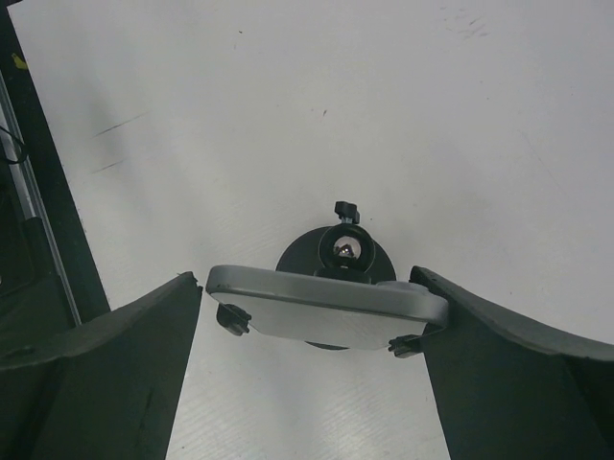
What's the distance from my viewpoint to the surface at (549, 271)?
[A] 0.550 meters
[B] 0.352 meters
[B] 0.352 meters
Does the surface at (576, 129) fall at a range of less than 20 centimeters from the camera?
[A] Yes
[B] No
[B] No
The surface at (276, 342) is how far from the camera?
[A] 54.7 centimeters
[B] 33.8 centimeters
[B] 33.8 centimeters
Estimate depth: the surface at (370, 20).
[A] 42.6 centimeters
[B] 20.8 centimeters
[A] 42.6 centimeters
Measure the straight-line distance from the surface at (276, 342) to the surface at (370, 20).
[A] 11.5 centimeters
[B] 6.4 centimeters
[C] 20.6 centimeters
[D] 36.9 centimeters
[D] 36.9 centimeters
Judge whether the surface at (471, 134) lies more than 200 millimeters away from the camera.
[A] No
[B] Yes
[B] Yes
